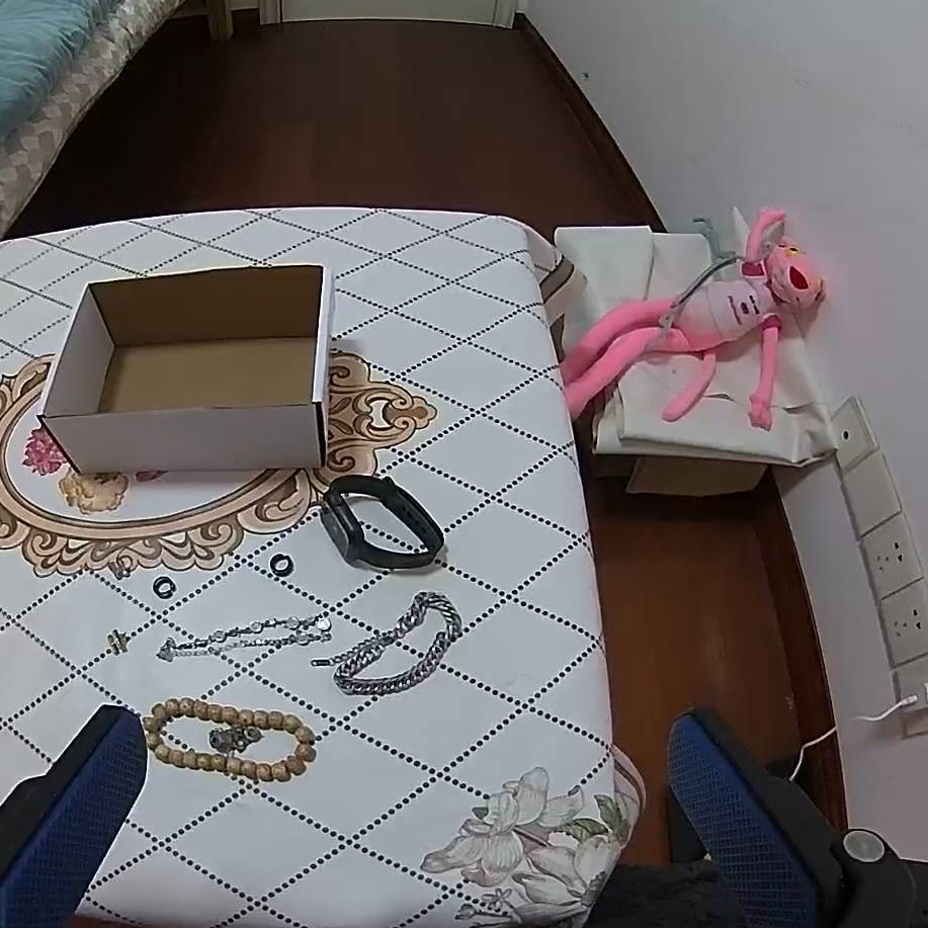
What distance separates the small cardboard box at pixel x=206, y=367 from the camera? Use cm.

42.7 cm

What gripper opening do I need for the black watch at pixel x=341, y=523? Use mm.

66 mm

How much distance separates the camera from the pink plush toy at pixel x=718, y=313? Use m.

0.754 m

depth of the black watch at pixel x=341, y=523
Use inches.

13.8 in

